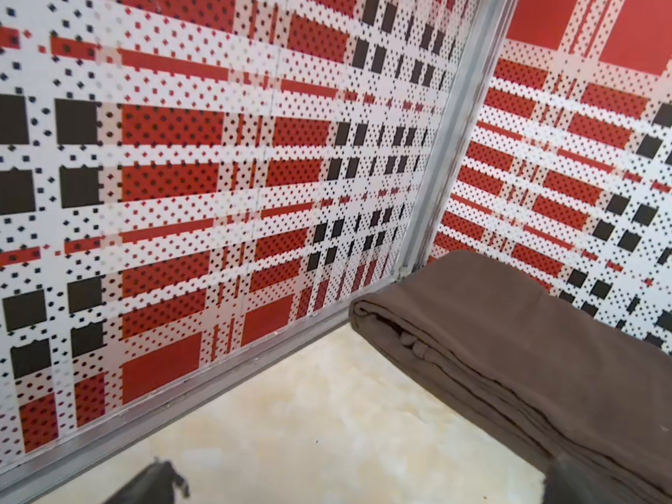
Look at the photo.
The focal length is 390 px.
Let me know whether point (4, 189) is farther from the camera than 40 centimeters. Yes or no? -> No
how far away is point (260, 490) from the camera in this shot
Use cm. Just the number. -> 23.7
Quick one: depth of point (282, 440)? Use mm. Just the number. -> 271
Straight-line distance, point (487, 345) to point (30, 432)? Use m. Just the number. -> 0.369
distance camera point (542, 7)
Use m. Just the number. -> 0.470
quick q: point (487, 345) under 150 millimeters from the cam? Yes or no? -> No
